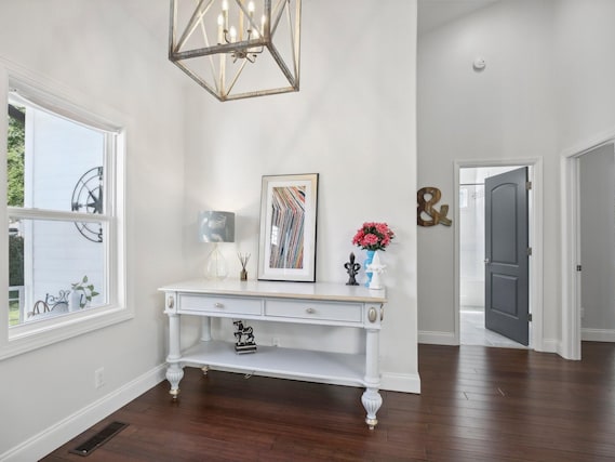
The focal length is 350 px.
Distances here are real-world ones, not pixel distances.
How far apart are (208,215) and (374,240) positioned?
1.39 metres

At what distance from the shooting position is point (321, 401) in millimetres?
2704

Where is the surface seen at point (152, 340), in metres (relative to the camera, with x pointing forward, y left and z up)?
(2.93, 1.31, -0.92)

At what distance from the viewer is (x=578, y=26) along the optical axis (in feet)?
11.9

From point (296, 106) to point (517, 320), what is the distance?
361cm

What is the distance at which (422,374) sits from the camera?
327cm

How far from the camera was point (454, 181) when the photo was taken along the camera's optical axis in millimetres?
4284

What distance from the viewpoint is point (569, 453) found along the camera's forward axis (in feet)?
6.86

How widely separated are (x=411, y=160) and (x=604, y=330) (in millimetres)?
3629

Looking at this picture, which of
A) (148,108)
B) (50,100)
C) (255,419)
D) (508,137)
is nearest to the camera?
(50,100)

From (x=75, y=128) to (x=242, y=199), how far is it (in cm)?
141

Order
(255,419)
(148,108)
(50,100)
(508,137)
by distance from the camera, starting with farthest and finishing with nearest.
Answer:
(508,137)
(148,108)
(255,419)
(50,100)

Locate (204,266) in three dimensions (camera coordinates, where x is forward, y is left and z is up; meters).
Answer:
(3.34, 0.99, -0.34)

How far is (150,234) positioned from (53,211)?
85 cm

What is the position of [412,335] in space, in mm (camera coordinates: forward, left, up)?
(2883, -844, -848)

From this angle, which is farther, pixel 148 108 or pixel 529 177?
pixel 529 177

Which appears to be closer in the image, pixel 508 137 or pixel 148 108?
pixel 148 108

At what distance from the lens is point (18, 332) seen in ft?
6.15

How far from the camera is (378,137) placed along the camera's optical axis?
297 cm

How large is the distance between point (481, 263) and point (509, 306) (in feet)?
7.64

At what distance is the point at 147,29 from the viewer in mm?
2827

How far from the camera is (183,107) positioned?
336 cm
